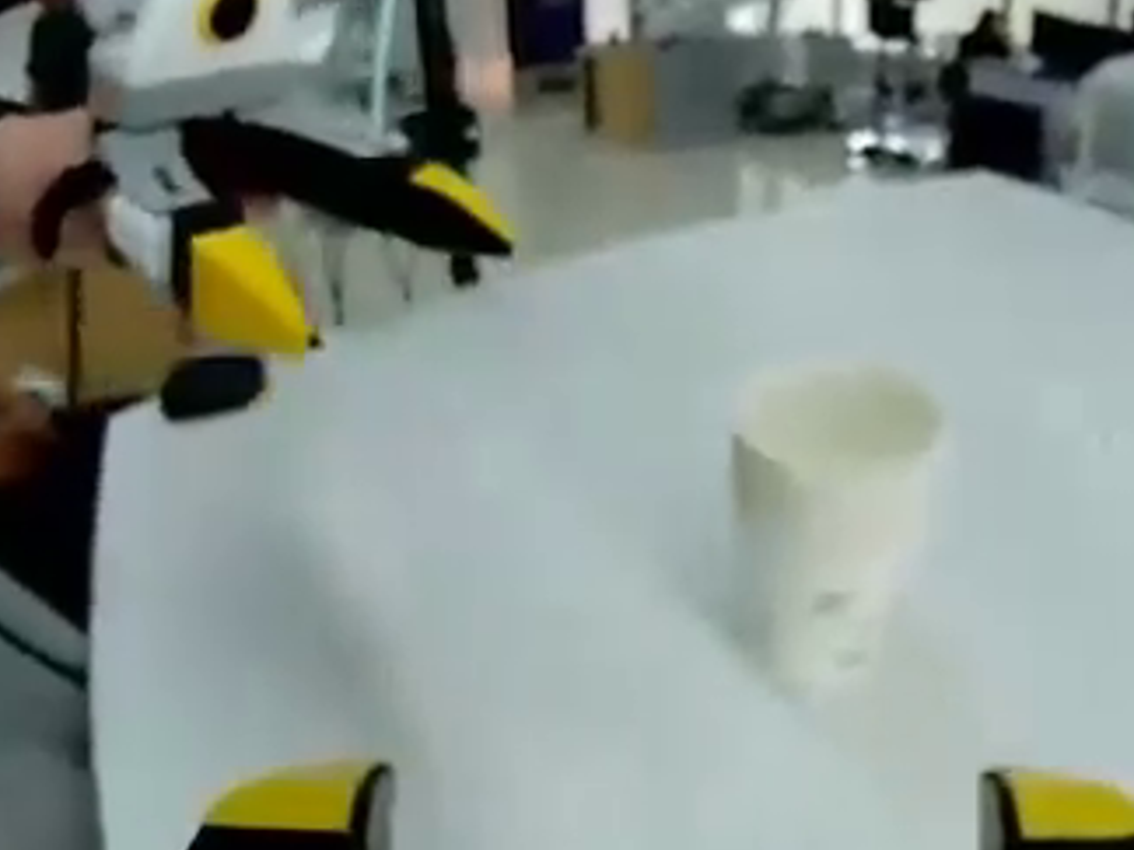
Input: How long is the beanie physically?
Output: not in view
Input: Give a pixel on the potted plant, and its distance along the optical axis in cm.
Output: no potted plant in this image
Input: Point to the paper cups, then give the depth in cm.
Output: (x=834, y=515), 22.9 centimeters
